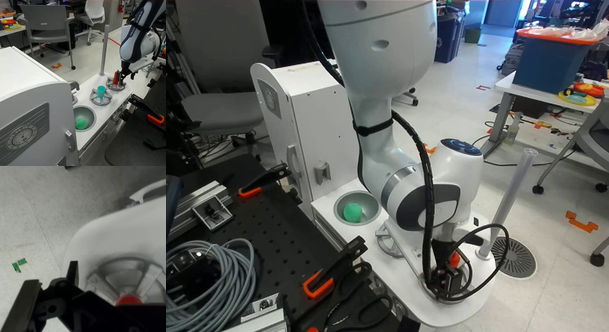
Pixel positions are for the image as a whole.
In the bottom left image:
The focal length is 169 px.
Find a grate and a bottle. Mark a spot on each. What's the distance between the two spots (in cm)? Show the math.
Grate: pixel (123, 264), depth ≈ 22.4 cm
Bottle: pixel (129, 299), depth ≈ 21.8 cm
Offset in the image plane ≈ 4.6 cm
Depth offset = 22.4 - 21.8 = 0.6 cm
Straight-line distance = √(offset in the image plane² + depth offset²) = √(4.6² + 0.6²) = 4.6 cm
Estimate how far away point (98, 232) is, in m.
0.23
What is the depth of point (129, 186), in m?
0.63
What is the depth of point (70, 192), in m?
0.66
